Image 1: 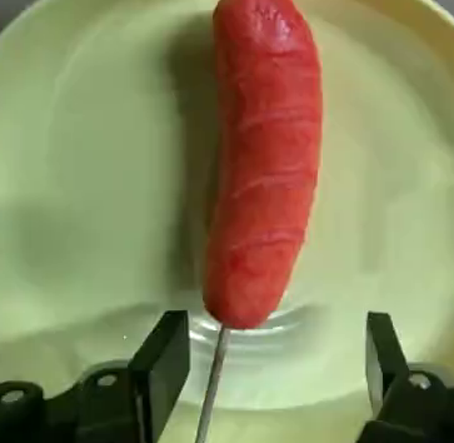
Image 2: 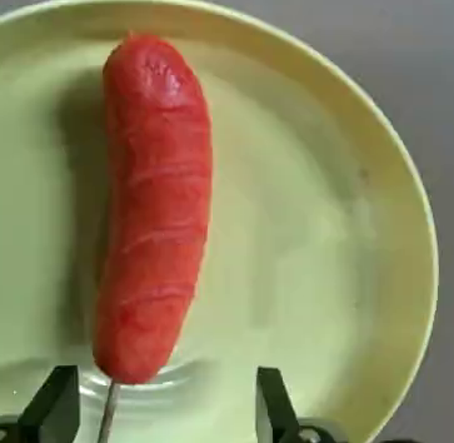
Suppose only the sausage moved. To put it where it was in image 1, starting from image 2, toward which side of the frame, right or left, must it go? right
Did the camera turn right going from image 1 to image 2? yes
